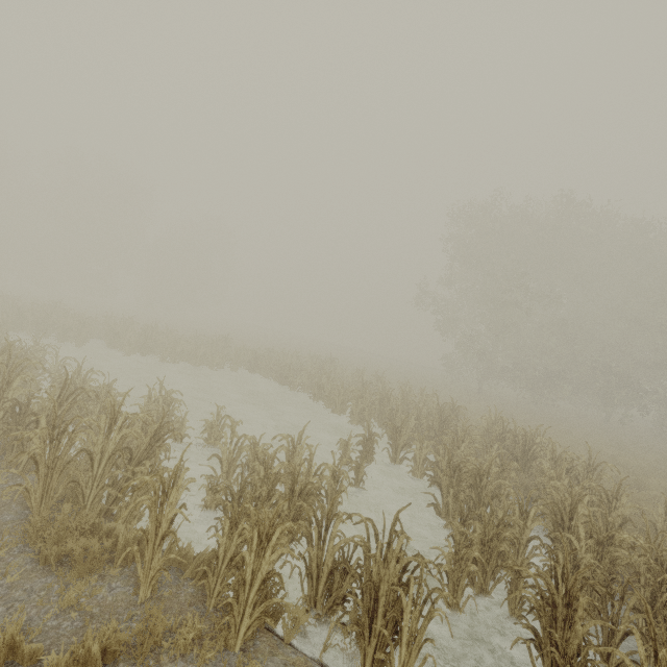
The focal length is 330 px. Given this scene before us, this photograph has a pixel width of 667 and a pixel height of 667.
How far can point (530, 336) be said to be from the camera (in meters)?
27.3

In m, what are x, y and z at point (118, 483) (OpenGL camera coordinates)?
(-3.52, -2.45, -5.45)

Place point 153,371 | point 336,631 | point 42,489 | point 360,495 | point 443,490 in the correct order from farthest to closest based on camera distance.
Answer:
point 153,371 → point 360,495 → point 443,490 → point 42,489 → point 336,631

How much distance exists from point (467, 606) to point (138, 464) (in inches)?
241

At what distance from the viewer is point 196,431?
11.3 meters

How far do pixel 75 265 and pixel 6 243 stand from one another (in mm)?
7732

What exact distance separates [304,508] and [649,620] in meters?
3.94

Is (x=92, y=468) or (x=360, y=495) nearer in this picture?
(x=92, y=468)

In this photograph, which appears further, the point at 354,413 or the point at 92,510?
the point at 354,413

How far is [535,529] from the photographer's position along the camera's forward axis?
8.22 meters

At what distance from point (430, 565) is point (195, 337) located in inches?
794

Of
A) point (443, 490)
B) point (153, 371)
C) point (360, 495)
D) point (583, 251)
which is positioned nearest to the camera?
point (443, 490)

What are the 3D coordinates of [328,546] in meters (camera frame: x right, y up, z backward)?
(-0.07, -2.97, -4.64)

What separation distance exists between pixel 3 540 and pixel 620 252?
3296 cm

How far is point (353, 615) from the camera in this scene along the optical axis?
4.32 metres

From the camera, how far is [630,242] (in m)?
25.6

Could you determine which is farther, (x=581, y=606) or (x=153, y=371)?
(x=153, y=371)

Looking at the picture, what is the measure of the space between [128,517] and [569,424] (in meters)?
26.5

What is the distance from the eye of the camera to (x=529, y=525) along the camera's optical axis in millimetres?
6160

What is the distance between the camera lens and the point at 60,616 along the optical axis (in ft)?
11.7

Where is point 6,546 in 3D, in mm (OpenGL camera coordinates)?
(-4194, -2736, -4281)
